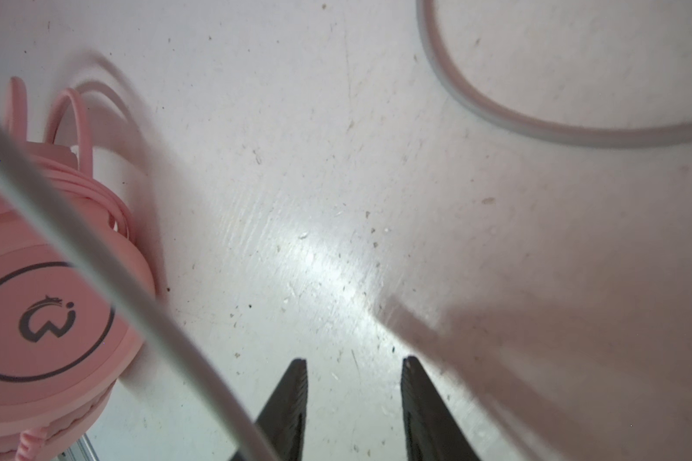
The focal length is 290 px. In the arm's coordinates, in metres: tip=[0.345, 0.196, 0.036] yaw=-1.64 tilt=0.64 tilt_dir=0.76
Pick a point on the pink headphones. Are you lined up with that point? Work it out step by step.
Pink headphones: at (44, 350)
Spot straight below the gripper: (381, 339)
Error right in the picture ~ -0.154 m
Error up in the picture ~ -0.018 m
Picture right, in the arm's axes = (cos(yaw), sin(yaw)) = (cos(-1.64), sin(-1.64)) = (-0.069, -0.998)
Picture up, in the arm's axes = (-sin(yaw), cos(yaw)) = (0.998, -0.069)
Move = error right * picture right + error up * picture up = -0.154 * (-0.069, -0.998) + (-0.018) * (0.998, -0.069) = (-0.007, 0.155) m
Target = tip + move = (0.345, 0.196) + (-0.007, 0.155) = (0.338, 0.351) m
Distance to move = sqrt((-0.007)**2 + 0.155**2) = 0.155 m
Lined up (within 0.02 m)? 0.155 >= 0.02, so no
